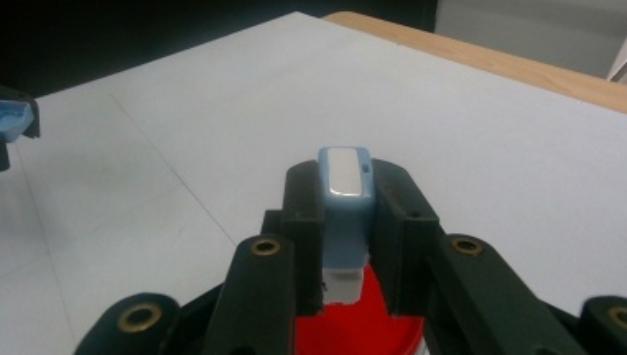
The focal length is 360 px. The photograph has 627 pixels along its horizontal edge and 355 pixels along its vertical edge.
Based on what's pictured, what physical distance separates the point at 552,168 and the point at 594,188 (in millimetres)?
27

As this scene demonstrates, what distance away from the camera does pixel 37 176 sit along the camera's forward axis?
28.4cm

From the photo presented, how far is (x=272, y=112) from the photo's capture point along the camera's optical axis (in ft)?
1.082

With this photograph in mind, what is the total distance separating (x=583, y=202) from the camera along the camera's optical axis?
0.724 ft

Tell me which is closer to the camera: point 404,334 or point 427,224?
point 427,224

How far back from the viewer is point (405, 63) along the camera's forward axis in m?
0.383

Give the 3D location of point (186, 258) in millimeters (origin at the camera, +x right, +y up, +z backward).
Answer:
(-75, -48, -213)

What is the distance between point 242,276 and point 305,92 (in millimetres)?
306

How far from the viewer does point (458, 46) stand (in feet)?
1.485

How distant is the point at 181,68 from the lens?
1.371 feet

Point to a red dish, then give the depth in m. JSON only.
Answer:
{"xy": [359, 336], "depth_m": 0.159}

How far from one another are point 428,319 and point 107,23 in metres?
0.583

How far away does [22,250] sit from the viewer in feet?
0.748

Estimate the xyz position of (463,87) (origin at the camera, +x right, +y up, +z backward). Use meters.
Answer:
(0.141, 0.085, -0.336)

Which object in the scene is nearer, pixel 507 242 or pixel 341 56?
pixel 507 242

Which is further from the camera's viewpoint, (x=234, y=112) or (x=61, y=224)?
(x=234, y=112)

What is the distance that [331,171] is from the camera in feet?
0.306

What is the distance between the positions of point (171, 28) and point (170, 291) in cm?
50.0
